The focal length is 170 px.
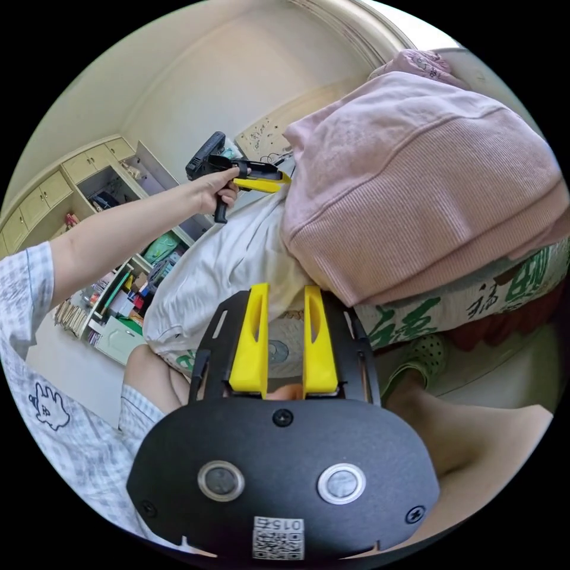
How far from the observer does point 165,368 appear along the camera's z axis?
0.61 m

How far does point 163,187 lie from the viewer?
2.78m

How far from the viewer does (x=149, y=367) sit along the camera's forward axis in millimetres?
560

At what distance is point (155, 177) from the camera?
2539 millimetres

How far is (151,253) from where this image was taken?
2.59m

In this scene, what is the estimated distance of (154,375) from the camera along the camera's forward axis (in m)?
0.55
